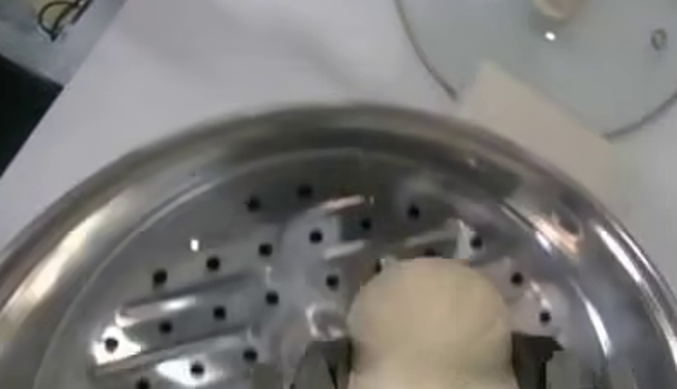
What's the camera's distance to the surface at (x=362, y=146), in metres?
about 0.276 meters
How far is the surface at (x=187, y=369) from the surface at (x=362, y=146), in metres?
about 0.134 meters
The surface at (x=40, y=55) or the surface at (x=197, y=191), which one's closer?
the surface at (x=197, y=191)
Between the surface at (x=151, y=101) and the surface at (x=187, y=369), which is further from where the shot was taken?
the surface at (x=151, y=101)
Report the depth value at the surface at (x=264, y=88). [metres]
about 0.444 meters
